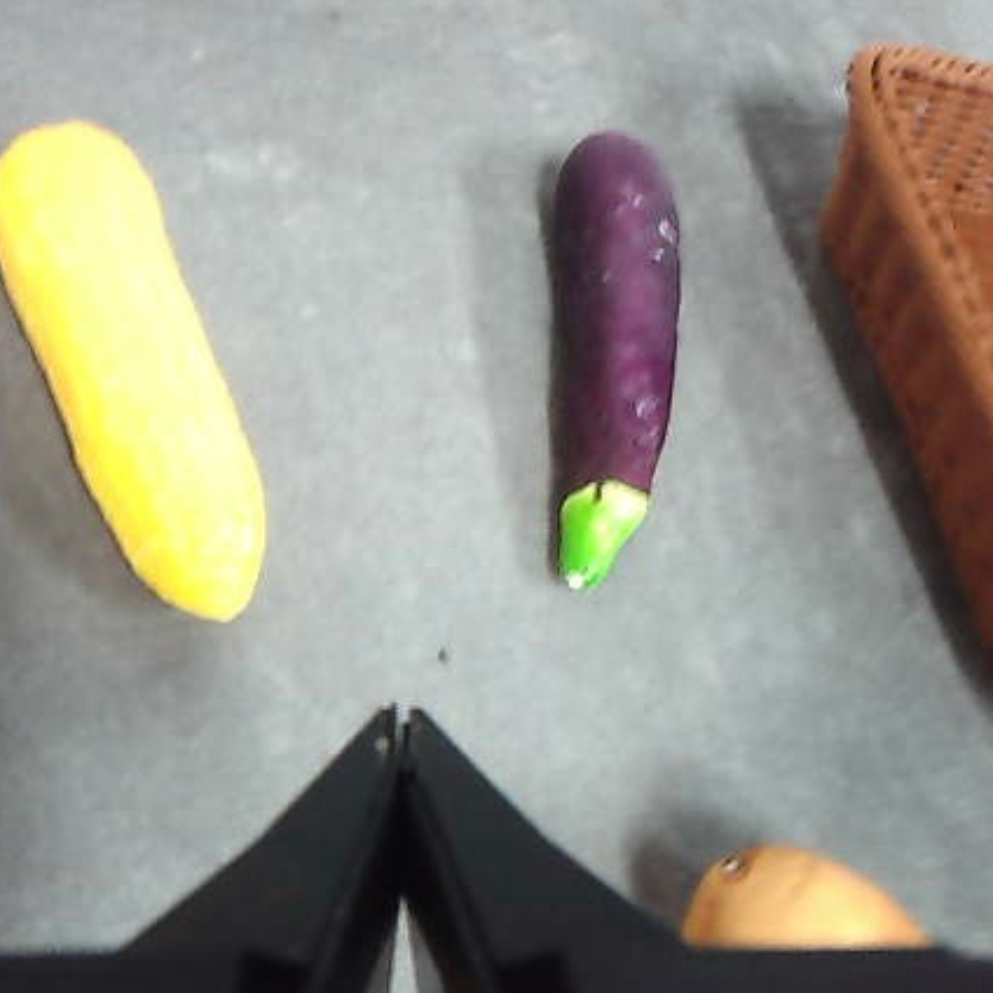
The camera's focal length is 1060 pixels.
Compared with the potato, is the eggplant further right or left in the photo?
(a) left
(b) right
a
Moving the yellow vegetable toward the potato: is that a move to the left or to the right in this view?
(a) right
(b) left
a
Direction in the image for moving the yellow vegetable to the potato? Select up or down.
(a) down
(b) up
a
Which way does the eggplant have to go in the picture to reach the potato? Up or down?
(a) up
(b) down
b
